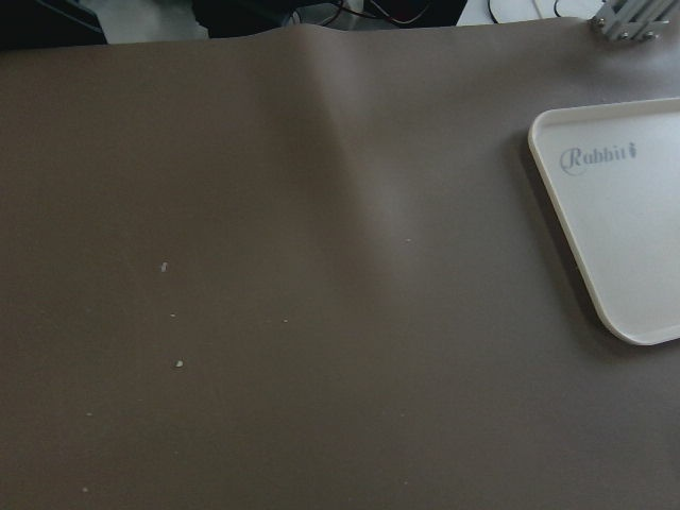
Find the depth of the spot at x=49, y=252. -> I'd say 36.7cm.
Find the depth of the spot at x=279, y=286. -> I'd say 37.9cm.
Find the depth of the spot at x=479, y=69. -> I'd say 46.2cm.
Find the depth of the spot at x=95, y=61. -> I'd say 41.8cm.
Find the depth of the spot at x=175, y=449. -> I'd say 33.8cm.
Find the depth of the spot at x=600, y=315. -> I'd say 40.2cm.
